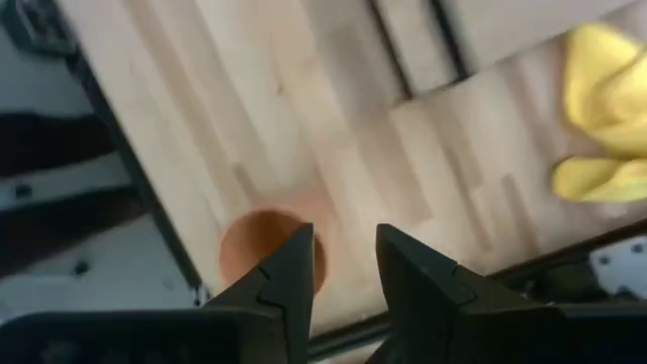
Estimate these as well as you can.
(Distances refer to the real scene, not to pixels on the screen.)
- range pixel x=232, y=213 to pixel x=301, y=180: 9.1 cm
- pixel x=576, y=91 → pixel x=521, y=269 length: 18.1 cm
- depth separation pixel x=433, y=64 to pixel x=521, y=269: 5.8 cm
- Euclidean distance pixel x=212, y=102 to pixel x=433, y=64: 22.6 cm
